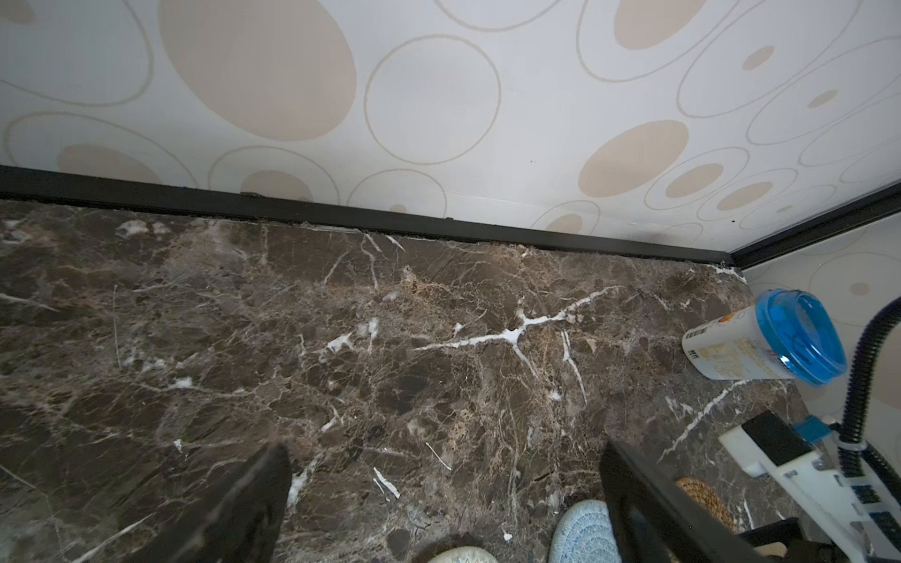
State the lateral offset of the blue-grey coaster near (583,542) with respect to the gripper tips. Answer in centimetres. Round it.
Right 11cm.
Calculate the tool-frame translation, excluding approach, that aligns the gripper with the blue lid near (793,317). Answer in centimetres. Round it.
Right 34cm and down 8cm.
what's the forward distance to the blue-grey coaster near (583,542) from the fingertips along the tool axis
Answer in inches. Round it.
3in.
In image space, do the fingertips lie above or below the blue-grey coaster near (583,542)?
Above.
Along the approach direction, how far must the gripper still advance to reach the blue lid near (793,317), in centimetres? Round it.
20cm.
